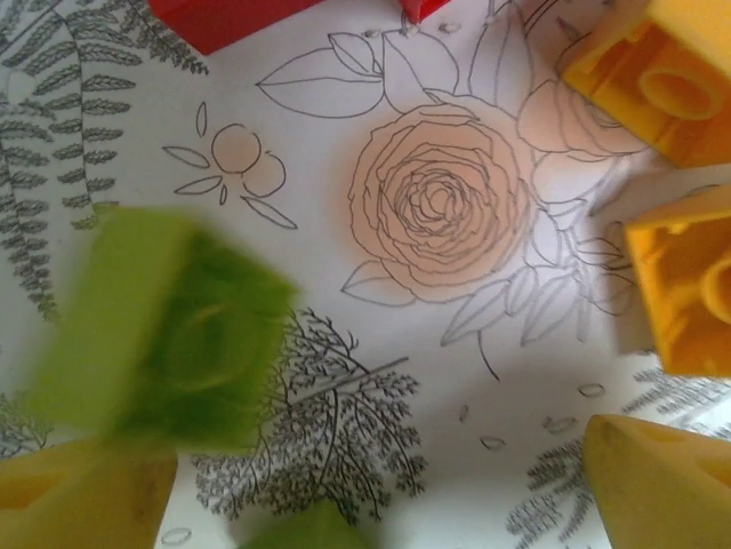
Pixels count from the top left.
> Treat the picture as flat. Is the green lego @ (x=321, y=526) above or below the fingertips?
Below
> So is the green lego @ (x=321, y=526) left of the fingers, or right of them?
Left
